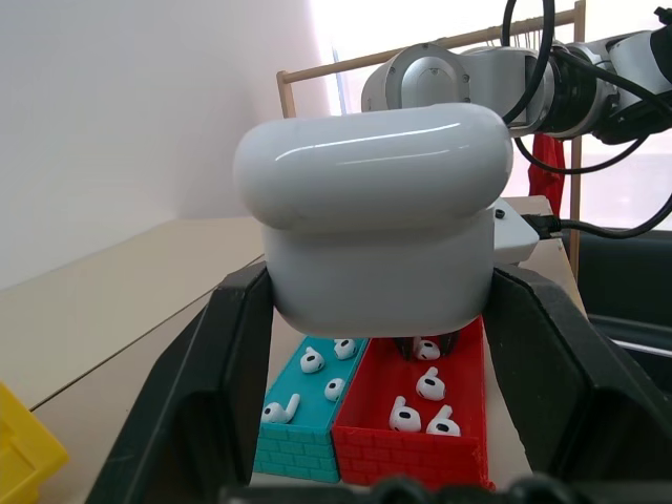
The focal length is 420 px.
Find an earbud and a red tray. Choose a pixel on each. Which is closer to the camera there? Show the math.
Earbud: pixel (404, 419), depth ≈ 23.0 cm
Red tray: pixel (372, 452), depth ≈ 20.3 cm
Depths: 20.3 < 23.0
Answer: red tray
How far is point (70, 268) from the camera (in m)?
0.711
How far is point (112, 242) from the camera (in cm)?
80.8
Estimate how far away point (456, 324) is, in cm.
9.1
